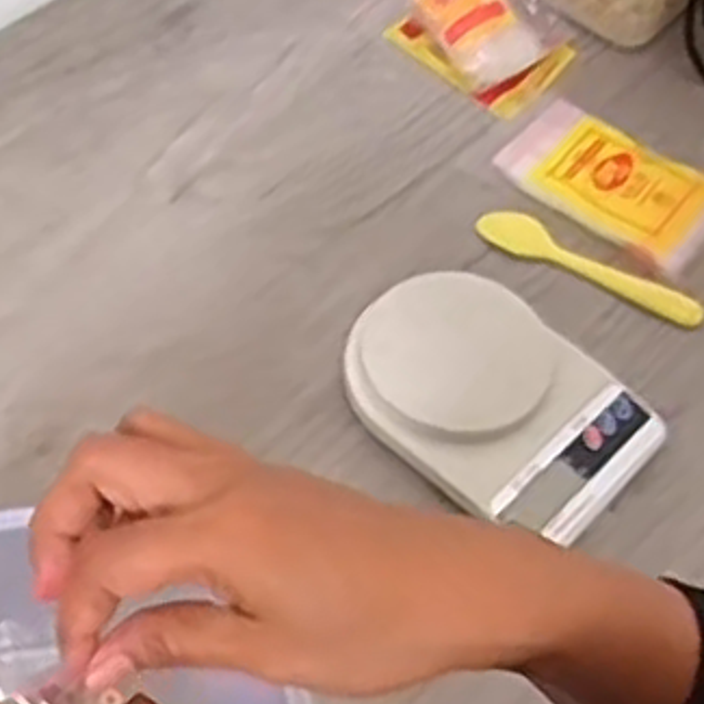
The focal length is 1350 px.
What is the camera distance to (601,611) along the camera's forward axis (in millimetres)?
406

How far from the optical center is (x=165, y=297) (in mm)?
862

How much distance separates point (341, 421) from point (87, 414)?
154mm

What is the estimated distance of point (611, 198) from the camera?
36.27 inches

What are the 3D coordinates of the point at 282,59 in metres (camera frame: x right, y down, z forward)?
(-0.051, -0.216, 0.985)

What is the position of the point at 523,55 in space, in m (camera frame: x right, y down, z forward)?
(0.128, -0.222, 1.004)

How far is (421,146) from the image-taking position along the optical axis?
954 mm

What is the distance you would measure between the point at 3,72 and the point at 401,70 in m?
0.291

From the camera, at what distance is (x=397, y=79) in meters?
0.986

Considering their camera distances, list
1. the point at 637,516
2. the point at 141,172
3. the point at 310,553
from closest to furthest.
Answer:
the point at 310,553 → the point at 637,516 → the point at 141,172

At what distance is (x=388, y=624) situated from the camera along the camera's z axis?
391mm

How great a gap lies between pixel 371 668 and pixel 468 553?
45 mm

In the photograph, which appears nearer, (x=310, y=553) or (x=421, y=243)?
(x=310, y=553)

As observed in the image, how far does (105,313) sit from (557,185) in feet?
1.050

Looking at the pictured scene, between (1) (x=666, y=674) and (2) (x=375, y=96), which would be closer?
(1) (x=666, y=674)

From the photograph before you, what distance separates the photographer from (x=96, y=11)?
1.014 meters

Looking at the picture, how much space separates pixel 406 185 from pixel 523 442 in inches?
9.03

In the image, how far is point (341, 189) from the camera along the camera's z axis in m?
0.926

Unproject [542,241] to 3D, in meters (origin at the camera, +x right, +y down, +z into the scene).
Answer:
(0.129, -0.075, 0.915)

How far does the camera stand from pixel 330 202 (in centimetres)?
92.0

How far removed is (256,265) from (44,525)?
481 mm

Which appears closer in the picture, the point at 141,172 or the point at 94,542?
the point at 94,542

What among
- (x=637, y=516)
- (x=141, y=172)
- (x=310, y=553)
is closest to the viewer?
(x=310, y=553)
